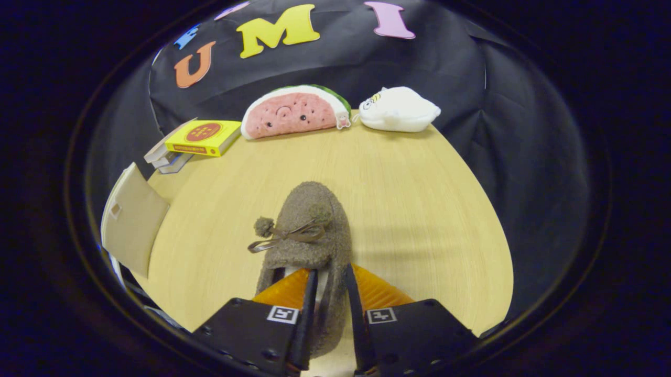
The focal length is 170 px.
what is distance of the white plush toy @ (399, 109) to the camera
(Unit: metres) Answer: It's 0.315 metres away.
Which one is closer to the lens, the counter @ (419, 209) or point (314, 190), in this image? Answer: That would be point (314, 190).
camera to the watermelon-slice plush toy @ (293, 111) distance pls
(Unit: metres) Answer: About 0.357 metres.
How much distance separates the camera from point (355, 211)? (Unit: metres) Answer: 0.226 metres or so.
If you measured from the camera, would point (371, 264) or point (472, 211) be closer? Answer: That's point (371, 264).
